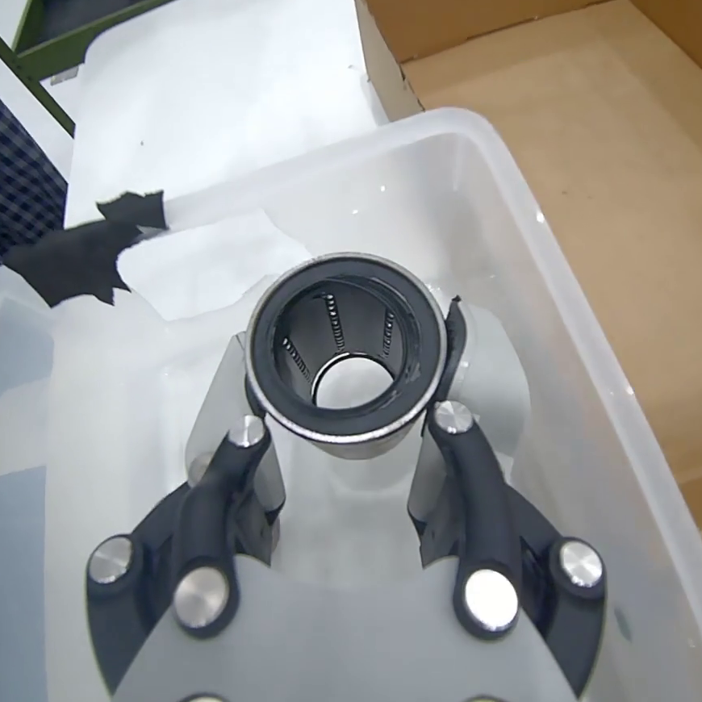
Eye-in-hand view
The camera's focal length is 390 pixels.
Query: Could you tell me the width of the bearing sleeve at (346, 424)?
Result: Roughly 5.3cm
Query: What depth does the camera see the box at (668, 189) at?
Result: Roughly 20.3cm
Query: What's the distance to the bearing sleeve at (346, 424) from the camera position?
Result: Roughly 9.4cm
